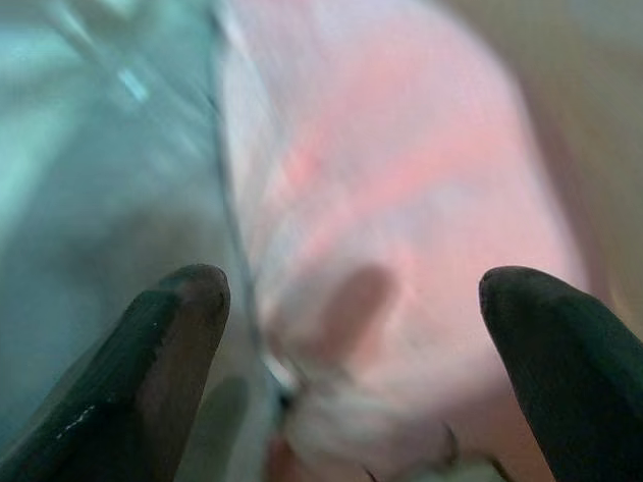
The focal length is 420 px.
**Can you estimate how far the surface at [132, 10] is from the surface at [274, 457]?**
21.0 centimetres

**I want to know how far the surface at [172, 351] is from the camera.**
6.9 centimetres

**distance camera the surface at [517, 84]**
17.5 centimetres

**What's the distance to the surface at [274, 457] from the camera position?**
17.6 centimetres

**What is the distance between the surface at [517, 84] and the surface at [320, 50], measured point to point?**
8.8 centimetres

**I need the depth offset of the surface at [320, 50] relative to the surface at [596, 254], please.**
4.0 centimetres

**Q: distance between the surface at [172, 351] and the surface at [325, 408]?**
11.4 centimetres

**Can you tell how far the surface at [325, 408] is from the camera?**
16.8 centimetres

